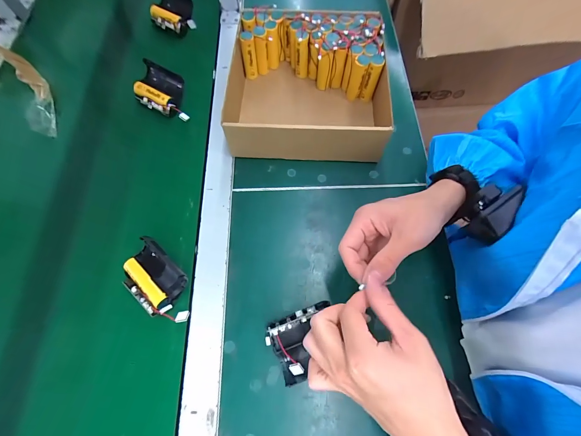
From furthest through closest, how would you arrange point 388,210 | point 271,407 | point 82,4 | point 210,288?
point 82,4 → point 210,288 → point 271,407 → point 388,210

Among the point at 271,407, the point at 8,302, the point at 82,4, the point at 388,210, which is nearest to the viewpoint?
the point at 388,210

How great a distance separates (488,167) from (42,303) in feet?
2.142

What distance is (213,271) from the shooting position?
0.365m

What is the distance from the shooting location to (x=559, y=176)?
22.4 cm

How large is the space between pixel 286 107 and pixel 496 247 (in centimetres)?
37.5

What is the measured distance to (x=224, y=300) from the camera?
34.9 centimetres

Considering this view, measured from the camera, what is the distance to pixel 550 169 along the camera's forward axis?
0.796 ft

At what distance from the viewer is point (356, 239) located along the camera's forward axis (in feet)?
0.877

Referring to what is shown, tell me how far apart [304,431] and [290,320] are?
11.8 cm

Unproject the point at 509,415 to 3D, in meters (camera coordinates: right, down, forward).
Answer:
(0.181, 0.163, 0.229)

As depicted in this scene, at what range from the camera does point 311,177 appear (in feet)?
1.375

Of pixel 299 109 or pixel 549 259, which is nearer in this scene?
pixel 549 259

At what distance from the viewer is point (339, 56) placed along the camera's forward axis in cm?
42.1

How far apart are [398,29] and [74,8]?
1.012 m

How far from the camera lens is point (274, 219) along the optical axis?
39.9cm

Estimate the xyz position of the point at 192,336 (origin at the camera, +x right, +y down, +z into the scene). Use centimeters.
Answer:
(-11.9, 14.4, 33.6)

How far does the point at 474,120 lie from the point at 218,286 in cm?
89.7

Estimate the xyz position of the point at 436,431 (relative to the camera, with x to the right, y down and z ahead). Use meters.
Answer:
(0.098, 0.144, 0.187)

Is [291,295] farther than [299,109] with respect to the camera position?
No

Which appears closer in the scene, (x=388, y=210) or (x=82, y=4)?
(x=388, y=210)

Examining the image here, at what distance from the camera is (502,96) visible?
2.658ft

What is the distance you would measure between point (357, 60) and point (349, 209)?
0.218m
